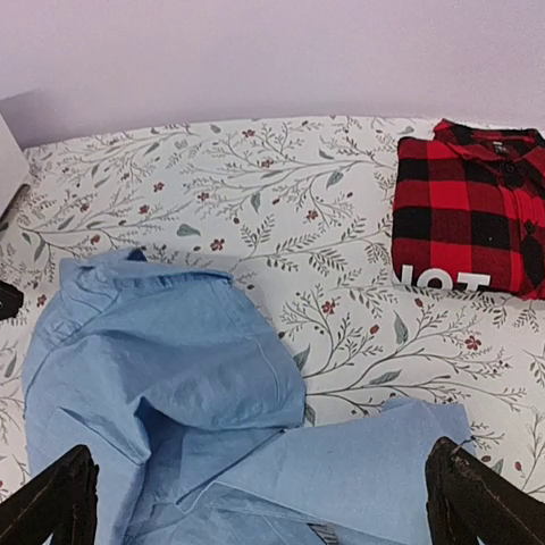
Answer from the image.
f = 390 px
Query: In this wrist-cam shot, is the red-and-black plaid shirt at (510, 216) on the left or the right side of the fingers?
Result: right
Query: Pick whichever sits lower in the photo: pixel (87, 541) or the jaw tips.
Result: pixel (87, 541)
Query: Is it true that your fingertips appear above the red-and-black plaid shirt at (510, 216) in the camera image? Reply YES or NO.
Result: NO
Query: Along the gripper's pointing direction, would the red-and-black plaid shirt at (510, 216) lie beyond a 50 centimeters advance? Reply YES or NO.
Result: NO
